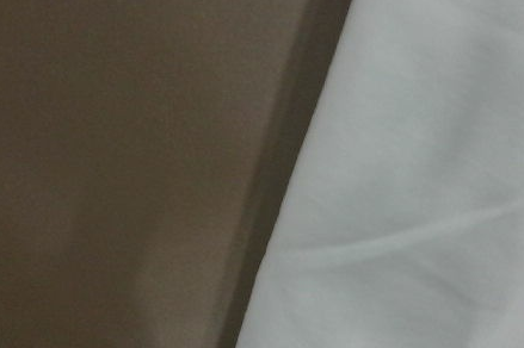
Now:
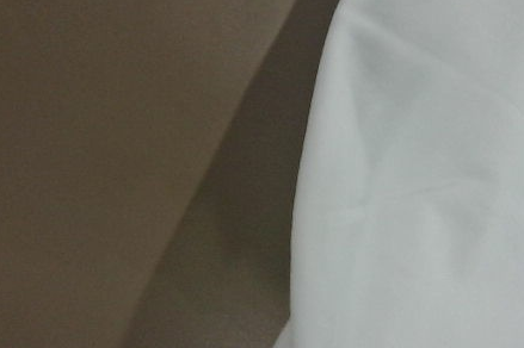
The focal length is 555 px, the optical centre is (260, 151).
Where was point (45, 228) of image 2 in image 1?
out of view
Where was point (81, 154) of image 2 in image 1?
out of view
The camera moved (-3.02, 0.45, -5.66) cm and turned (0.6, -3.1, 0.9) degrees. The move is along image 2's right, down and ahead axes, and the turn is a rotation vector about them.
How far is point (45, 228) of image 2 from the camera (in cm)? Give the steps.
In image 1: out of view, so can't triangulate
Depth ≈ 19.0 cm
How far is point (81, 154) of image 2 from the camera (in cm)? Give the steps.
In image 1: out of view, so can't triangulate
Depth ≈ 19.0 cm
